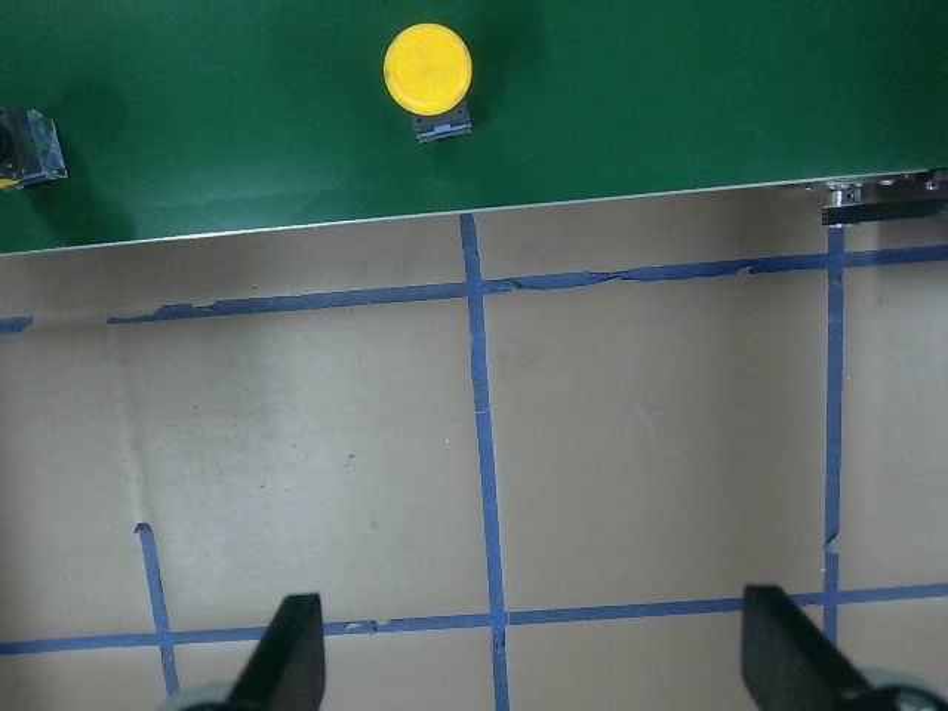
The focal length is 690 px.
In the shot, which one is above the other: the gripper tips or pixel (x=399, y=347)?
Pixel (x=399, y=347) appears above the gripper tips in the shot.
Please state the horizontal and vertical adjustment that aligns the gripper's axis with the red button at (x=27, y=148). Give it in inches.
You'd move 10.0 in left and 5.7 in up.
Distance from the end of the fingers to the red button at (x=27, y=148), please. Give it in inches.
14.5 in, roughly.
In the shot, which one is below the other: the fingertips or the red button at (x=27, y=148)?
In the shot, the fingertips are below the red button at (x=27, y=148).
